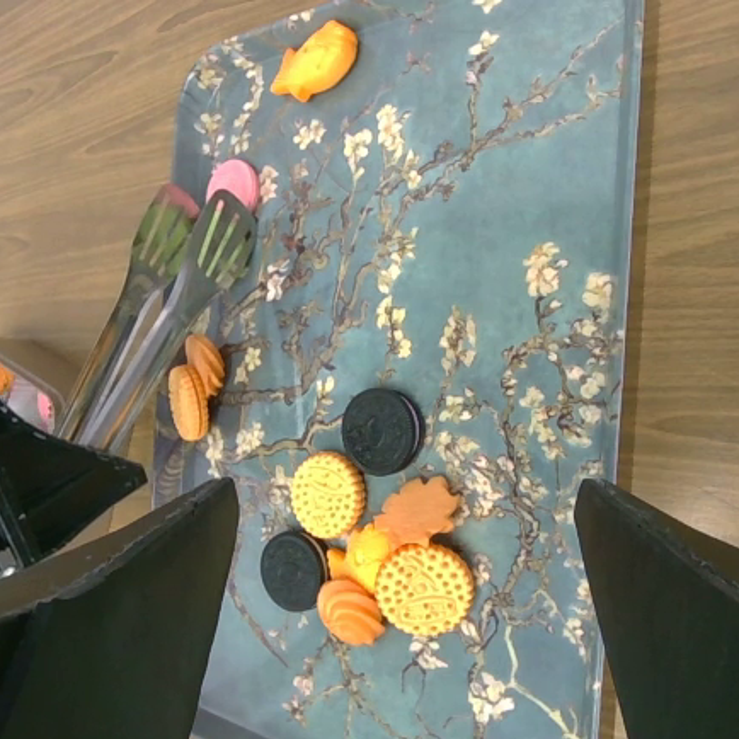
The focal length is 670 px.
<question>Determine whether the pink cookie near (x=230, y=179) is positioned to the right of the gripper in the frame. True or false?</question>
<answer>false</answer>
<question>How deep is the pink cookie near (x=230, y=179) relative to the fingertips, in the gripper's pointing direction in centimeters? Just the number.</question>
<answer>30</answer>
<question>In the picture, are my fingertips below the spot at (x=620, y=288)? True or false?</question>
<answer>true</answer>
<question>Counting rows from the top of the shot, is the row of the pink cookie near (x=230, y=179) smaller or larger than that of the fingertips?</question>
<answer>smaller</answer>
